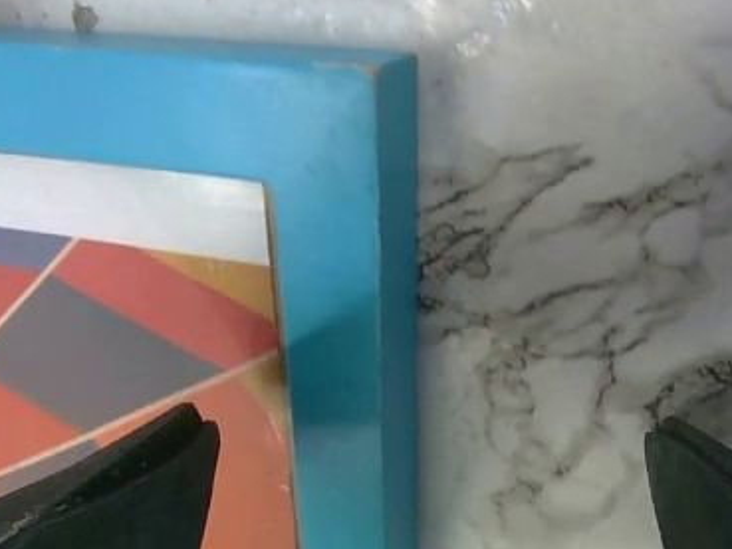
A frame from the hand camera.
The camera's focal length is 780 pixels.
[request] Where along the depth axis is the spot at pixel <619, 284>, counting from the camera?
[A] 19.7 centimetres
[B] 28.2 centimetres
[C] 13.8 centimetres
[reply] C
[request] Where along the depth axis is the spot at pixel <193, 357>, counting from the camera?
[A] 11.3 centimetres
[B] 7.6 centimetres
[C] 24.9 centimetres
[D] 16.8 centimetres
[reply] D
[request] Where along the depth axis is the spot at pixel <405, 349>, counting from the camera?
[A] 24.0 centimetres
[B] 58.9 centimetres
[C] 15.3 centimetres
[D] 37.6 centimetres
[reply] C
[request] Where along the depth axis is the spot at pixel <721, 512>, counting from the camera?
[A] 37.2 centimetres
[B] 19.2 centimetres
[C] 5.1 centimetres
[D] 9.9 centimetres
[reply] D
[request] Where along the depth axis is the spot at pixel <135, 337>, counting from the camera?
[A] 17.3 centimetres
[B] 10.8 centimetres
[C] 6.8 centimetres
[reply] A
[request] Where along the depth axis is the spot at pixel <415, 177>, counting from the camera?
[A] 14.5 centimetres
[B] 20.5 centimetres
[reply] A
